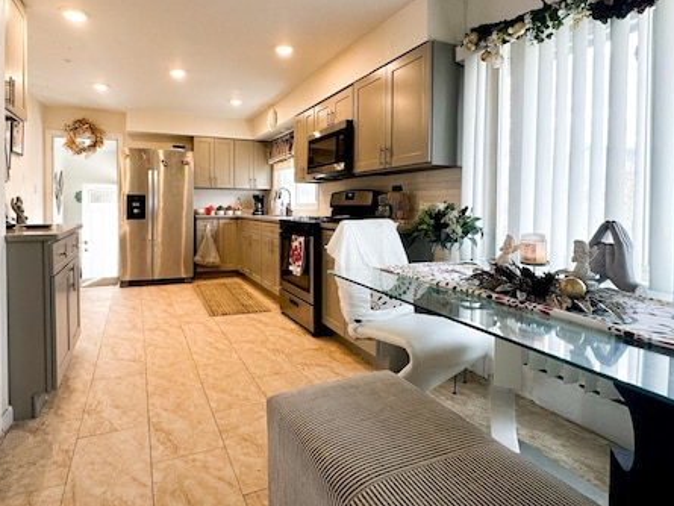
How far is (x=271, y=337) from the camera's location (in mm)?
3109

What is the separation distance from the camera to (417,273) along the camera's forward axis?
1754 mm

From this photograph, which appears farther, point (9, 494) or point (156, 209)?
point (156, 209)

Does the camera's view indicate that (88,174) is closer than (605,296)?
No

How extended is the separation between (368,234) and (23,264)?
1.85m

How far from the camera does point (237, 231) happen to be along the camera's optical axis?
5.37 metres

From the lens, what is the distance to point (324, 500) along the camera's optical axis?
2.91 feet

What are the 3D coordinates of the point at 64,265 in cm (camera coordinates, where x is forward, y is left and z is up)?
(197, 158, -7)

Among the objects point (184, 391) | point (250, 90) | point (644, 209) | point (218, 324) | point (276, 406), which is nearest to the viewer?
point (276, 406)

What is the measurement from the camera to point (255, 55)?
3.16m

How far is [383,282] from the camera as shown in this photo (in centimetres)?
157

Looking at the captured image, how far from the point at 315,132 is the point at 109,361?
2.69 m

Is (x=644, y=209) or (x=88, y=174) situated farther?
(x=88, y=174)

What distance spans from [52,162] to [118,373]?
153 inches

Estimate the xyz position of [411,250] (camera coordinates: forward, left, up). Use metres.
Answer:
(2.77, -0.50, 0.04)

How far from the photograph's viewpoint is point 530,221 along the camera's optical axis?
2.21 m

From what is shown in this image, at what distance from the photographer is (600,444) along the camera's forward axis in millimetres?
1994

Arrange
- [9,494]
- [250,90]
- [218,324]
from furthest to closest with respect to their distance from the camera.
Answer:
[250,90] → [218,324] → [9,494]

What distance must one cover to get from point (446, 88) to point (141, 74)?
10.1 ft

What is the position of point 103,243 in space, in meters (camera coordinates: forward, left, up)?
(6.70, 4.55, 0.20)

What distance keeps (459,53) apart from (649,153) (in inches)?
49.4

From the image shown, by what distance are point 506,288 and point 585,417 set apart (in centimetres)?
117

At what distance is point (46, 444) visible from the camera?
5.35 feet
